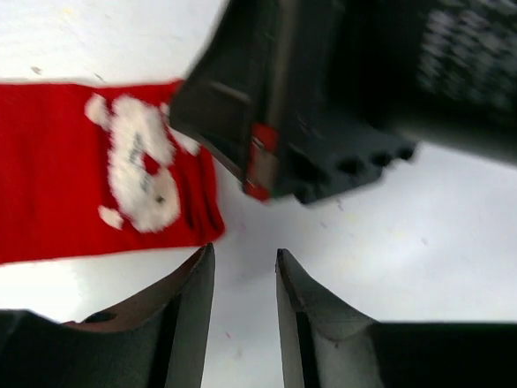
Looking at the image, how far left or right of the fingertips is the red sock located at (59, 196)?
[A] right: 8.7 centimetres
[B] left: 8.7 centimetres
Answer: [B]
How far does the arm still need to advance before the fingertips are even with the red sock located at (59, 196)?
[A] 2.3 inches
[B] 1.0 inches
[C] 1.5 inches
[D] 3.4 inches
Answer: [B]
